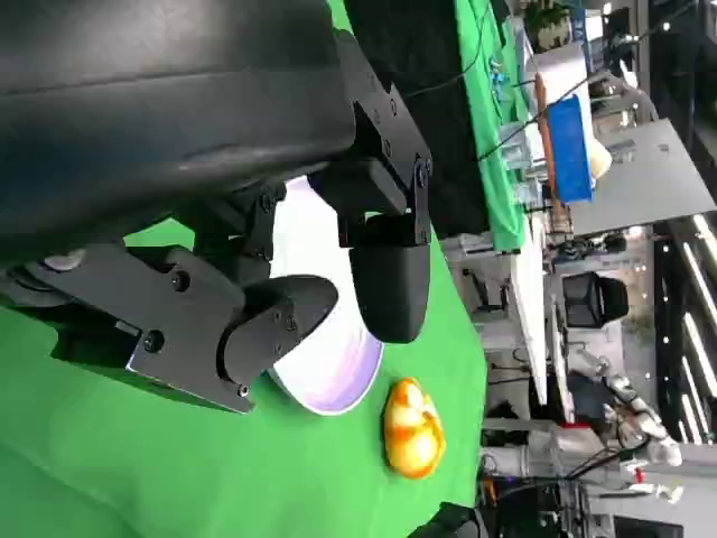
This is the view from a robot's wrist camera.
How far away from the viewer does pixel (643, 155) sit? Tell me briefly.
The distance between the lens and pixel (643, 155) is 1397 millimetres.

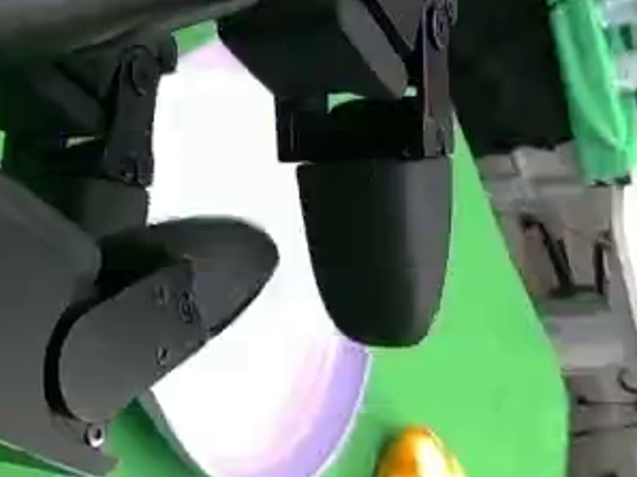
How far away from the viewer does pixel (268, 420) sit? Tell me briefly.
The distance between the lens and pixel (268, 420) is 383 millimetres.

